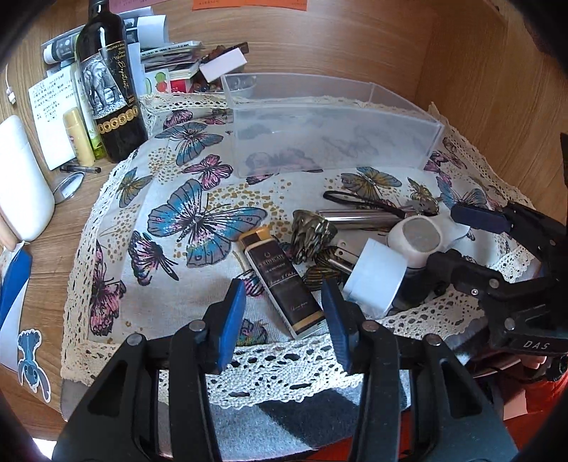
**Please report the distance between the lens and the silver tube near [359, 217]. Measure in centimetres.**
The depth is 16.8 cm.

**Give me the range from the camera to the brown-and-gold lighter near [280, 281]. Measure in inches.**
I'd estimate 5.1 in.

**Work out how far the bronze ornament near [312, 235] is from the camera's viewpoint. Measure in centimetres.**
Estimated at 13.7 cm.

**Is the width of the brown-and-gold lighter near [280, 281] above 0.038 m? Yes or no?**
no

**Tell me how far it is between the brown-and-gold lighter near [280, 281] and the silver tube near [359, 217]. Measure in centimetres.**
The distance is about 8.4 cm.

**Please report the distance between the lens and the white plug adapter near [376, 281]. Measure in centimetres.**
It's 10.9 cm away.

